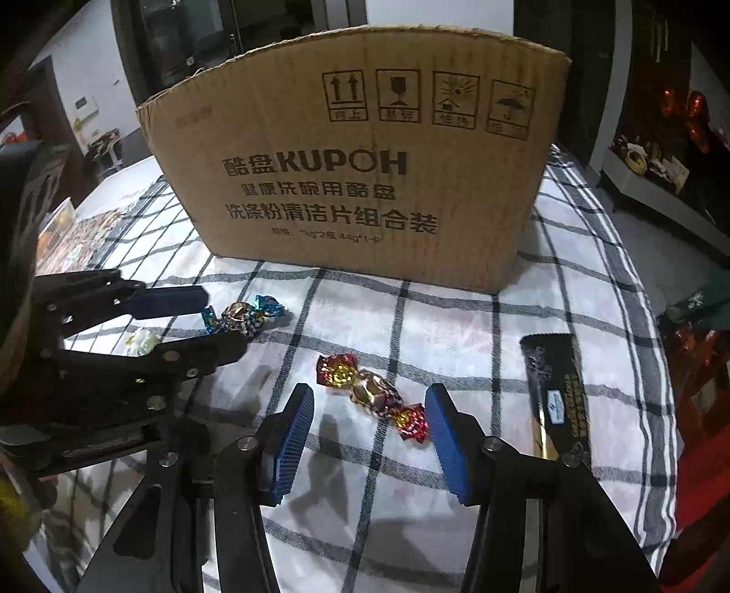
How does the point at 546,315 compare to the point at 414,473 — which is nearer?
the point at 414,473

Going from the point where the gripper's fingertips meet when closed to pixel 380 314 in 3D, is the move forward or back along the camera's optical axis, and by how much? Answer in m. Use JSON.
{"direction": "forward", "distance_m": 0.044}

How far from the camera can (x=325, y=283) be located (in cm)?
19.1

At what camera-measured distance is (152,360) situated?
8.9cm

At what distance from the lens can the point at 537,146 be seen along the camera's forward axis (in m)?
0.083

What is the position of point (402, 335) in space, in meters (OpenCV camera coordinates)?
(0.019, 0.012, 0.164)

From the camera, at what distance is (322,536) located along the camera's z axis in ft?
0.342

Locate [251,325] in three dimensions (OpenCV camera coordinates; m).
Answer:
(-0.074, 0.007, 0.166)

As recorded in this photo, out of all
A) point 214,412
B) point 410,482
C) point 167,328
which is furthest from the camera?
point 167,328

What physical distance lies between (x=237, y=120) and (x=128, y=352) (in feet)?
0.617

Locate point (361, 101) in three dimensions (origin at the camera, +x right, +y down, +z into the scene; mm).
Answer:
(-3, -84, 88)

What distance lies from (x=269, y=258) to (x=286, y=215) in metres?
0.054

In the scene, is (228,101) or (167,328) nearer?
(228,101)

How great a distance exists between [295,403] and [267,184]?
11.6cm

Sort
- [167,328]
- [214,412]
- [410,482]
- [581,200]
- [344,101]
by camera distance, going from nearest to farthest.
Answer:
[344,101], [410,482], [214,412], [167,328], [581,200]

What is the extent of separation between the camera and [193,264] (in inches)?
8.69

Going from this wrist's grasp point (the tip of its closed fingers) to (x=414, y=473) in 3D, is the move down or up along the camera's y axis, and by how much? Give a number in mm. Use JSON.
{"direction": "down", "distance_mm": 41}

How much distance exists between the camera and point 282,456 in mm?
72

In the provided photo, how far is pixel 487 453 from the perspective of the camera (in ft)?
0.230

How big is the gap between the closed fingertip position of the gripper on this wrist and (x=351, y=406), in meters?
0.021

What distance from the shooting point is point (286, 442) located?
3.03 inches

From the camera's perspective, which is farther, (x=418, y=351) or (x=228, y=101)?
(x=418, y=351)

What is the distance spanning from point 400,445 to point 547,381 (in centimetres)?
8.7

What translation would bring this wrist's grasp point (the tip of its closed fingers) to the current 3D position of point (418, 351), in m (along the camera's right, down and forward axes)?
(0.027, -0.015, 0.028)

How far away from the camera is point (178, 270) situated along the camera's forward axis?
218 mm

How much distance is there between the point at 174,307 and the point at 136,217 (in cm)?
33.8

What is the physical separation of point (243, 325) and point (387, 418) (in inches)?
4.01
